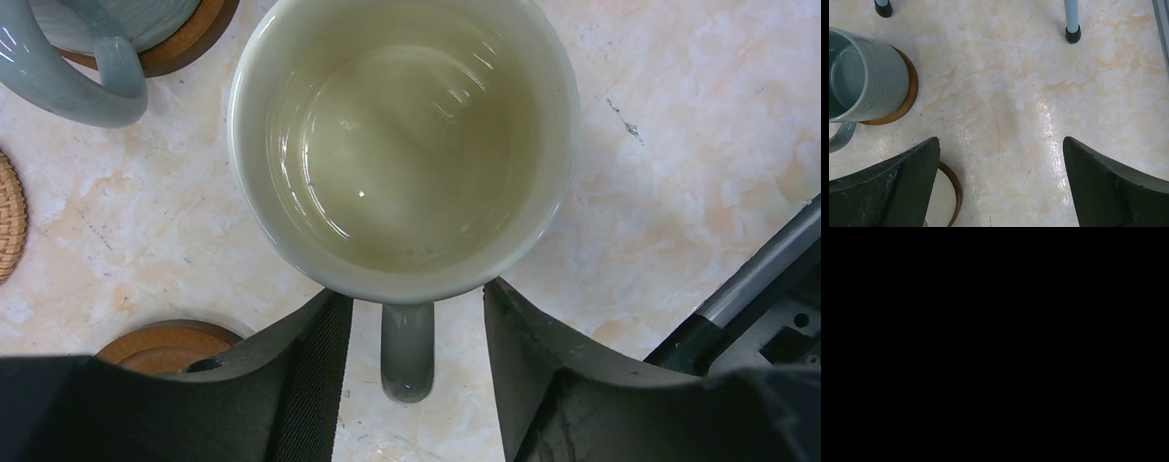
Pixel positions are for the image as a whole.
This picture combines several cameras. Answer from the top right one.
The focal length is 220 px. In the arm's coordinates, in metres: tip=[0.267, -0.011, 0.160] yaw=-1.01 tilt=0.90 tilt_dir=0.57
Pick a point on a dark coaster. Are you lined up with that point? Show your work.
Dark coaster: at (956, 188)
Spot straight below the gripper: (1004, 129)
Offset right in the picture ~ -0.064 m
Offset up in the picture ~ -0.079 m
Picture right, in the arm's axes = (cos(yaw), sin(yaw)) = (cos(-1.01), sin(-1.01)) = (0.532, -0.847)
Picture up, in the arm's axes = (-sin(yaw), cos(yaw)) = (0.847, 0.532)
Move = offset right * picture right + offset up * picture up = -0.064 * (0.532, -0.847) + (-0.079) * (0.847, 0.532) = (-0.101, 0.012) m
New position = tip + move = (0.267, -0.011) + (-0.101, 0.012) = (0.166, 0.001) m
Length of the move = sqrt((-0.101)**2 + 0.012**2) = 0.102 m
Lined up (within 0.02 m)? 0.102 >= 0.02, so no
